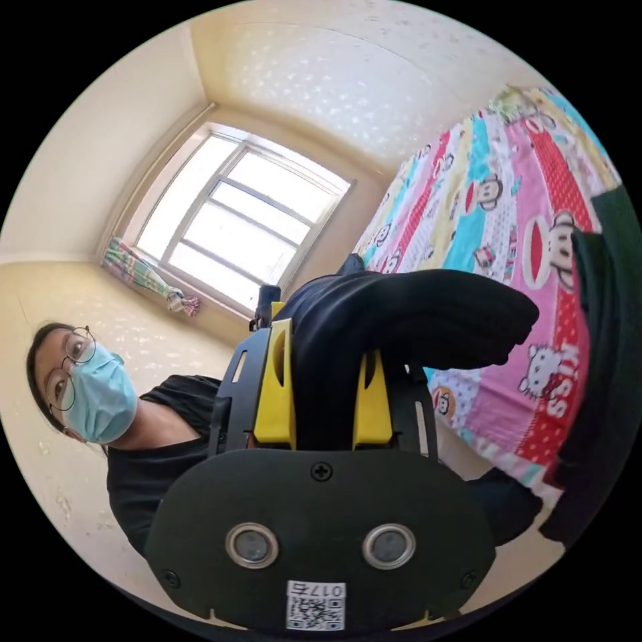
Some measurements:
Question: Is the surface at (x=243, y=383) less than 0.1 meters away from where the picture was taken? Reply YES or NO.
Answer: YES

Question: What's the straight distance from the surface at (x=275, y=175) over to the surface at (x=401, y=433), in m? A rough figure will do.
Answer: About 2.50 meters.

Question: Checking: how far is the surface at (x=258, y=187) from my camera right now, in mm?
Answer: The camera is 1724 millimeters from the surface at (x=258, y=187).

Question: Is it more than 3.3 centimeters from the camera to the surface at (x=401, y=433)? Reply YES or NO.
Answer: YES

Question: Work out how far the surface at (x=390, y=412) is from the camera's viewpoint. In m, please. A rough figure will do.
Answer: Roughly 0.07 meters from the viewpoint.

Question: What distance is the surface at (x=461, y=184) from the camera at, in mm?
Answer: About 480 millimeters from the camera.

